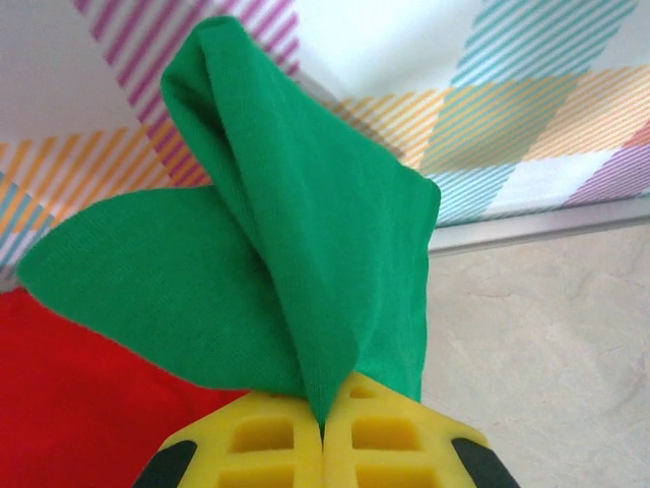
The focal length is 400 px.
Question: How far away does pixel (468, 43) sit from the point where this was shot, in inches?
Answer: 8.2

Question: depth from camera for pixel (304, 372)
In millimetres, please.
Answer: 77

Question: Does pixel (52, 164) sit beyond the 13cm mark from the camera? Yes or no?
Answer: Yes

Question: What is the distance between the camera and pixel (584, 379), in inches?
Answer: 12.7

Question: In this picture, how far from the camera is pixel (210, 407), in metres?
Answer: 0.277

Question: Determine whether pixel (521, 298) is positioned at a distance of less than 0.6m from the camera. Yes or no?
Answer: Yes

